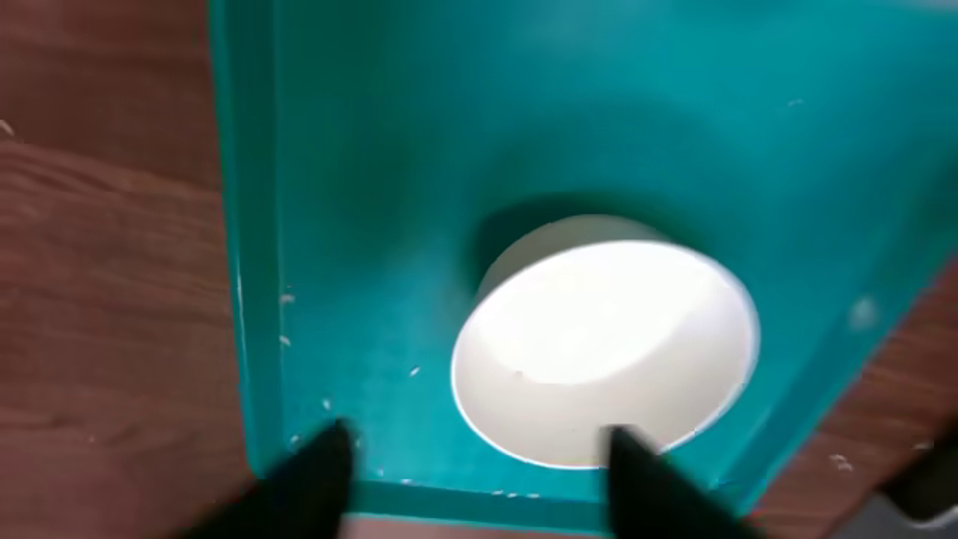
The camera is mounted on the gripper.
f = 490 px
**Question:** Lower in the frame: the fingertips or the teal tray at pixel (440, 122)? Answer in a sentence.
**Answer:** In the frame, the fingertips appear lower than the teal tray at pixel (440, 122).

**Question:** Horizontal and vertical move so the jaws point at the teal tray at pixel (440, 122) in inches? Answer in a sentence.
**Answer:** The move is 0.6 in left and 1.6 in up.

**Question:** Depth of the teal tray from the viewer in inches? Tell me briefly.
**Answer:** 7.4 in from the camera.

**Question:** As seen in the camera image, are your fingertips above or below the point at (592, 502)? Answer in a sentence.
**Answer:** In the camera image, the fingertips are above the point at (592, 502).

